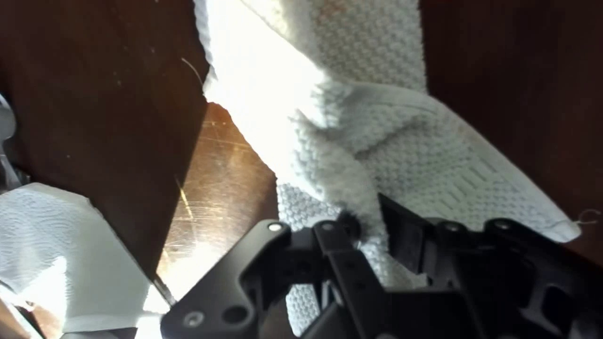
(1) In this picture, how far from the camera is the surface at (496, 117)?
Solution: 16.9 cm
(2) I'd like to know the distance between the surface at (496, 117) and the surface at (404, 54).
Solution: 5.9 cm
(3) Looking at this photo, what's the depth of the surface at (584, 186)?
Solution: 17.8 cm
(4) how far away is the surface at (328, 107) from the camera in this shot
Solution: 14.9 cm
(5) Report the depth value at the surface at (443, 257).
Solution: 10.3 cm
(6) Give me the depth of the surface at (52, 196).
Solution: 26.3 cm
